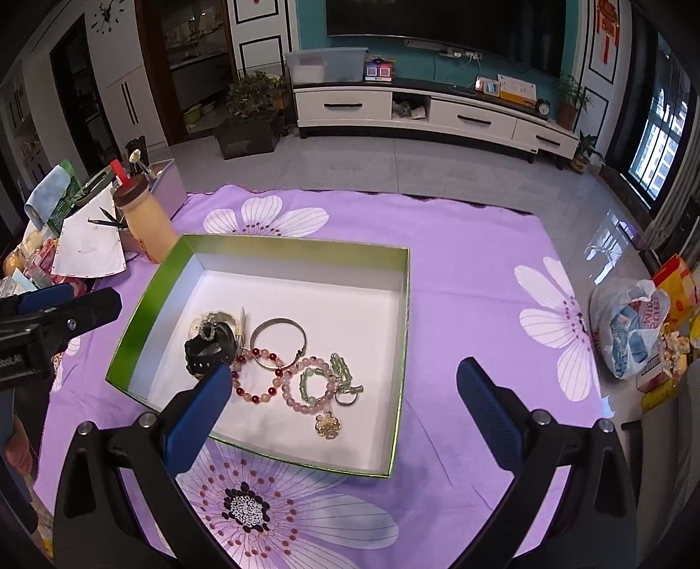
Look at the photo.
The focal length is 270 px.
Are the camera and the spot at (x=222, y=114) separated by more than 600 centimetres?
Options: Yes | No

No

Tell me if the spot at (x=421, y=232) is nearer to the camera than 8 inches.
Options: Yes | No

No

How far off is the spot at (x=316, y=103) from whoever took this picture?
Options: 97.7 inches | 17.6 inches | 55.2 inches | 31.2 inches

55.2 inches

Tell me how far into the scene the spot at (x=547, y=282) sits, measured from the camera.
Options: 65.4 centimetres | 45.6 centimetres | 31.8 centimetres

31.8 centimetres

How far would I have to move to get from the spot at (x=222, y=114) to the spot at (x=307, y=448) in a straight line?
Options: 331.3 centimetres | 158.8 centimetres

331.3 centimetres

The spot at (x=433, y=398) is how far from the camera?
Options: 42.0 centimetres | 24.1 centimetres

24.1 centimetres

